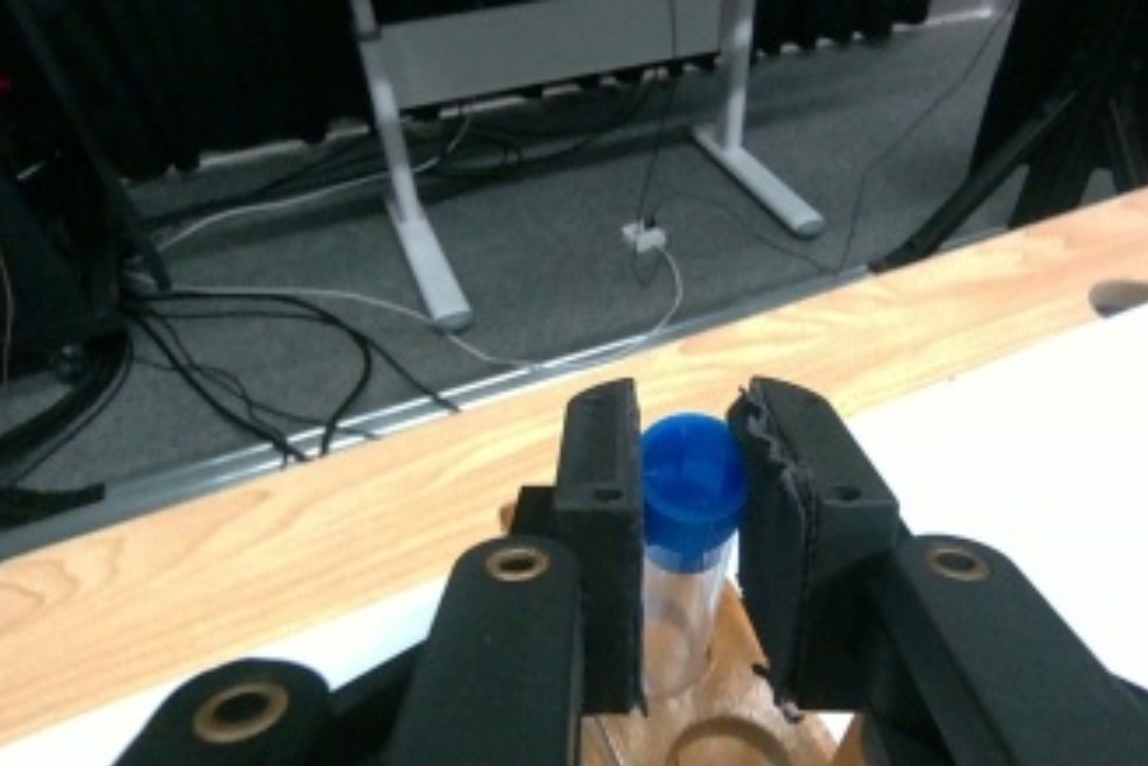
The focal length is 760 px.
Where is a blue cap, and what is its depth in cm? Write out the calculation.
Location: (694, 480)
Edges: (693, 414), (693, 571)
Apparent span = 571 - 414 = 157 px
True span ~ 2.1 cm
Distance from the camera = focal length * true span / apparent span = 760 * 2.1 / 157 = 10.2 cm
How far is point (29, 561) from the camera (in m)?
0.294
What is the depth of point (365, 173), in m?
1.755
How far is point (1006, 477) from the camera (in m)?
0.291
